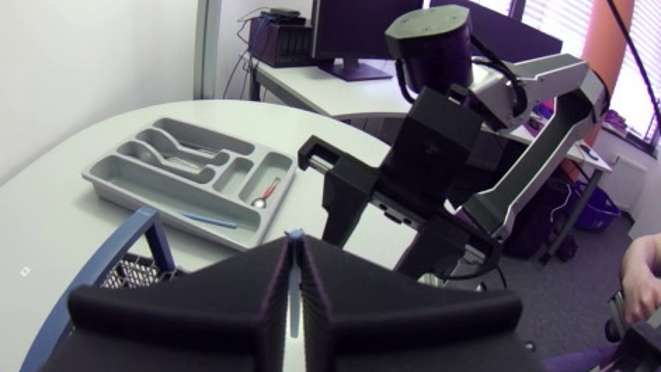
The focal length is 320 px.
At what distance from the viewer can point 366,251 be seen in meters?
0.546

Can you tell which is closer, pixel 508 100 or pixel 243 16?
pixel 508 100

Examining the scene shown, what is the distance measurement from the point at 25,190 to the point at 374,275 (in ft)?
2.404

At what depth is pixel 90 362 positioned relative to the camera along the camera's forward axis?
2.9cm

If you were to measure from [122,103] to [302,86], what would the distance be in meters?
0.674

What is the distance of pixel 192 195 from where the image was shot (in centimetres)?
52.7

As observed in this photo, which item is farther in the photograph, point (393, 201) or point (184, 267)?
point (184, 267)

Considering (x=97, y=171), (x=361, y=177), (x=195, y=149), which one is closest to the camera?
(x=361, y=177)

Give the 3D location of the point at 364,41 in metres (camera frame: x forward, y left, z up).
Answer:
(1.312, -0.162, 0.639)

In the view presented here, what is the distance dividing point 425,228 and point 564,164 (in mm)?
1896

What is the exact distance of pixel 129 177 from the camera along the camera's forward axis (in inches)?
21.09

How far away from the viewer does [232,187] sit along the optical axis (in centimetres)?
59.3

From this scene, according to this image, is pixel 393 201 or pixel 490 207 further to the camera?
pixel 490 207

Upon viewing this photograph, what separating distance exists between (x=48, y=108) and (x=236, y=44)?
3.909ft

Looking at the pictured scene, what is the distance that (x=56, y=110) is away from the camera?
563 millimetres

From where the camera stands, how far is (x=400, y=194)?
204 mm

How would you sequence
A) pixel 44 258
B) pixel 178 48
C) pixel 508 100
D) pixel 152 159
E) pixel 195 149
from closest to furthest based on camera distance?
pixel 508 100 → pixel 44 258 → pixel 152 159 → pixel 195 149 → pixel 178 48

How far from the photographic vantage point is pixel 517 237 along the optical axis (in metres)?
1.625

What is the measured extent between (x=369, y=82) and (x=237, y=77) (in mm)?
701

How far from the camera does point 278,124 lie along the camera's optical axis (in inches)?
34.56

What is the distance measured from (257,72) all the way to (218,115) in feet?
2.017

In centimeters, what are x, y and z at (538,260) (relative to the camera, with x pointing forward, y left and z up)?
(174.1, -138.0, -51.2)

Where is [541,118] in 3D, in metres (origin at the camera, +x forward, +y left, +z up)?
(1.646, -1.332, 0.382)
